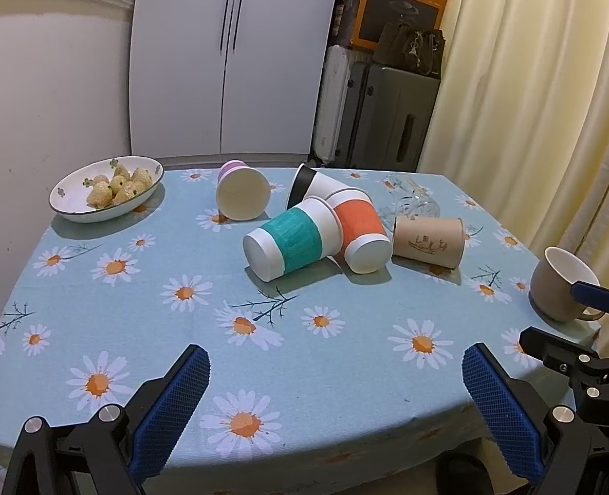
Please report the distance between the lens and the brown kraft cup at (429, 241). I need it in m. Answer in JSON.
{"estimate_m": 0.367}
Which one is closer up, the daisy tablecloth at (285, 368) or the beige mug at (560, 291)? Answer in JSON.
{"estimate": "daisy tablecloth"}
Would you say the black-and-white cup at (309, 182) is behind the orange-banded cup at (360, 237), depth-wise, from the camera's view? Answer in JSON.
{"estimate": true}
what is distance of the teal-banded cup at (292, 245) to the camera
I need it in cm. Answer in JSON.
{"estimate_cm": 32.2}
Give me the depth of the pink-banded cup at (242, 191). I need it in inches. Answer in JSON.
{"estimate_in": 16.5}
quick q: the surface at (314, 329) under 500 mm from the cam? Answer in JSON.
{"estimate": true}
